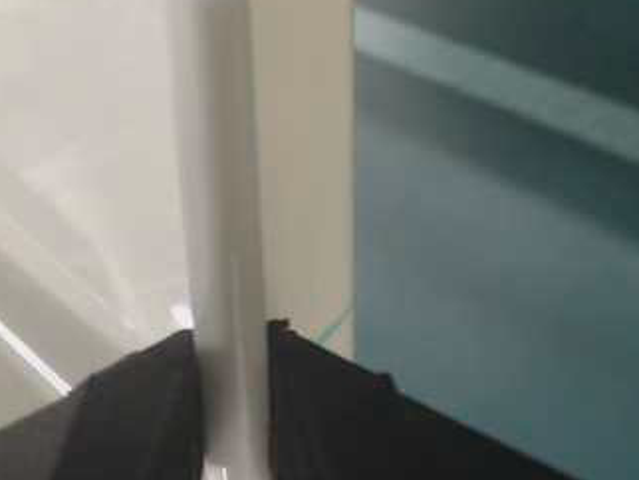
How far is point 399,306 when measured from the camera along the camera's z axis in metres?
0.37

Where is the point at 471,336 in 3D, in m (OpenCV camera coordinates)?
(0.041, 0.026, 0.356)

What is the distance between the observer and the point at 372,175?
1.215ft

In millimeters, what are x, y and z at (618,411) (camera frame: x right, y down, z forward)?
(74, 43, 325)

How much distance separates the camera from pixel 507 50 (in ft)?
1.04

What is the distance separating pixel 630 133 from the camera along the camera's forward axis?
0.975 feet

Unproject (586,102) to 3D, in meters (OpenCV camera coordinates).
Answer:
(0.060, -0.031, 0.304)

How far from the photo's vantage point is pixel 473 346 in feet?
1.17

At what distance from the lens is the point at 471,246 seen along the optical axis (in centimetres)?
34.8

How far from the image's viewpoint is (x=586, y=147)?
1.010 feet

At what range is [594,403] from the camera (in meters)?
0.33

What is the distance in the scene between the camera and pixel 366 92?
14.26 inches
